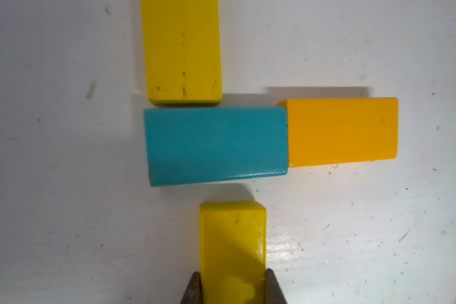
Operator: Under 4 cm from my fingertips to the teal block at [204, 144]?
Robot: No
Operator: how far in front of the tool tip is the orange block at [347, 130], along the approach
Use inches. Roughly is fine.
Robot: Roughly 1 in ahead of the tips.
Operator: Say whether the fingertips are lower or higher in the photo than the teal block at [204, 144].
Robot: In the photo, the fingertips appear lower than the teal block at [204, 144].
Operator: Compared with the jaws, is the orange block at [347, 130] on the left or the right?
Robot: Right for the orange block at [347, 130].
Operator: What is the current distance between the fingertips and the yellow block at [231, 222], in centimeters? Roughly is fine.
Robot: Looks like 3 cm.
